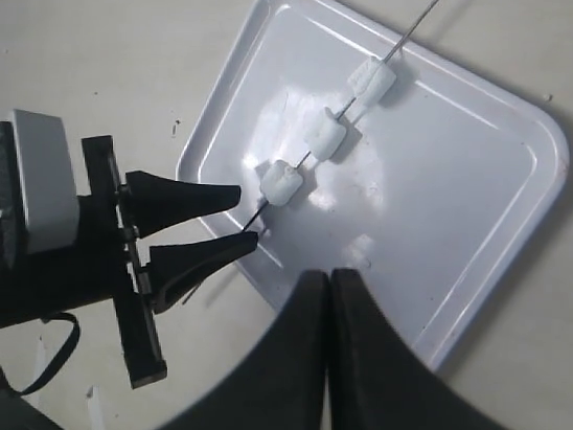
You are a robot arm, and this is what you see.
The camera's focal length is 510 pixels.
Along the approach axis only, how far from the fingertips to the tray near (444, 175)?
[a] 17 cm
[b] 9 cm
[a] 17 cm

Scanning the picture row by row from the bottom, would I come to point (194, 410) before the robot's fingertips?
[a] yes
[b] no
[a] yes

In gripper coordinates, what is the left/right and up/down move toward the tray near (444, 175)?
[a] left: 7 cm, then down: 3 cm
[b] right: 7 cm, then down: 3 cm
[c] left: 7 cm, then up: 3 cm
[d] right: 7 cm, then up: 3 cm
[b] right: 7 cm, then down: 3 cm

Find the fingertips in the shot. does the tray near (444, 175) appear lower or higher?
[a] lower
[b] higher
[b] higher

